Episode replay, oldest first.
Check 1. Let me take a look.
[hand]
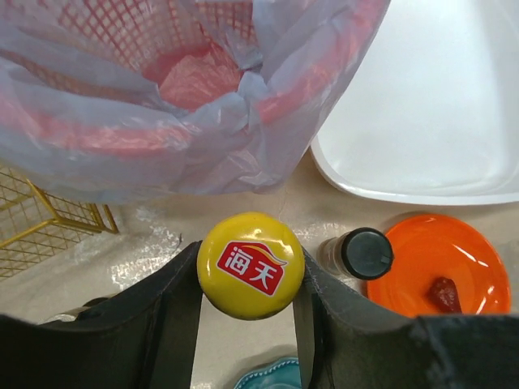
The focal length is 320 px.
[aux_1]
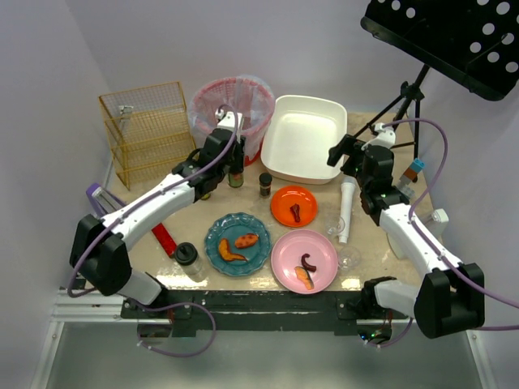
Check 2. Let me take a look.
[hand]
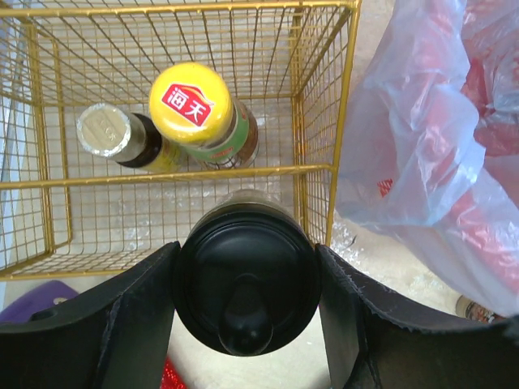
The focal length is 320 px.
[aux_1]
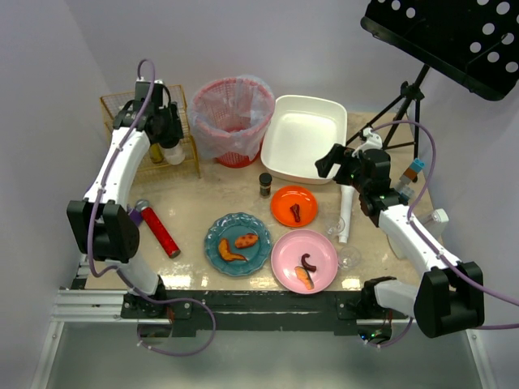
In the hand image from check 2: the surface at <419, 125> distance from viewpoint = 12.2 cm
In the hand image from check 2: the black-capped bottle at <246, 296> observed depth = 11.3 cm
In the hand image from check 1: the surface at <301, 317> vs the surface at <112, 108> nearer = the surface at <301, 317>
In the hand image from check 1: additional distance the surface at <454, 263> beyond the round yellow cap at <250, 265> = 24.4 cm
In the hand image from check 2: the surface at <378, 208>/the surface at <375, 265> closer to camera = the surface at <378, 208>
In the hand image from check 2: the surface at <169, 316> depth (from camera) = 12.6 cm
